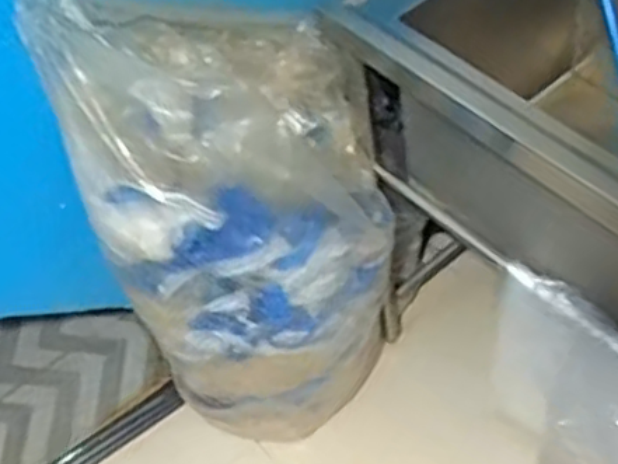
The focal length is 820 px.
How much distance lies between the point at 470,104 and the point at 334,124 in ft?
1.131

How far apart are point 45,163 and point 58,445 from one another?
69.2 cm

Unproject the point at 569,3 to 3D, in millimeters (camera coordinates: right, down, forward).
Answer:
(454, -393, 1418)

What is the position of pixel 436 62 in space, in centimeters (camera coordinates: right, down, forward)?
(16.7, -21.5, 106.6)

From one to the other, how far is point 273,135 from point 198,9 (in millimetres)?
249

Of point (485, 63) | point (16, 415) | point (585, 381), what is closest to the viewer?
point (585, 381)

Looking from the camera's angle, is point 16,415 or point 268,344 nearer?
point 268,344

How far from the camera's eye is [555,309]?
1.136m

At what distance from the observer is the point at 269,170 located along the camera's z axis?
3.734 feet

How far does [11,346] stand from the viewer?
6.184 feet

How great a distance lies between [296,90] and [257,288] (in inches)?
12.30

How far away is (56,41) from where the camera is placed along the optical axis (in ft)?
3.582

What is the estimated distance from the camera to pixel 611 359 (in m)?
1.076

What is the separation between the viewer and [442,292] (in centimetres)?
184.9

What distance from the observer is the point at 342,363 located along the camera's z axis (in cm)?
147.5

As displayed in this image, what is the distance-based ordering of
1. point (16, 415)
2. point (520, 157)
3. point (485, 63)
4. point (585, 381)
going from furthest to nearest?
point (16, 415), point (485, 63), point (585, 381), point (520, 157)

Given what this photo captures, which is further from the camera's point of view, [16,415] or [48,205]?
[16,415]

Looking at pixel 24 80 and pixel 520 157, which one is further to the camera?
pixel 24 80

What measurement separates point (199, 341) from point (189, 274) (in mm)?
139

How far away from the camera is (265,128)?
3.641ft

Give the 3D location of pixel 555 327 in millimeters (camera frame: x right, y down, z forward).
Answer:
(349, 134, 1120)

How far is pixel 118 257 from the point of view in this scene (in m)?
1.254

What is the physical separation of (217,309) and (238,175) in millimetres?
230
